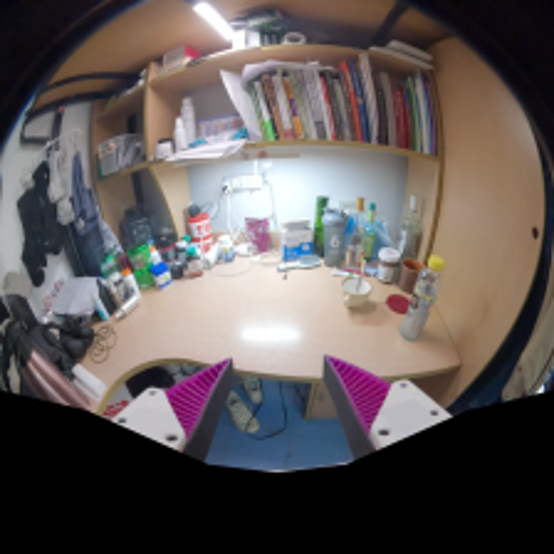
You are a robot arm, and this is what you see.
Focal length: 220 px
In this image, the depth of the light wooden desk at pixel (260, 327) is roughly 58.8 centimeters.
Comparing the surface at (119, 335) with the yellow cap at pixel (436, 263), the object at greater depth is the surface at (119, 335).
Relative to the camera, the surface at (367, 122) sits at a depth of 49.4 centimeters.
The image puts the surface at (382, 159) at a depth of 82.8 centimeters.
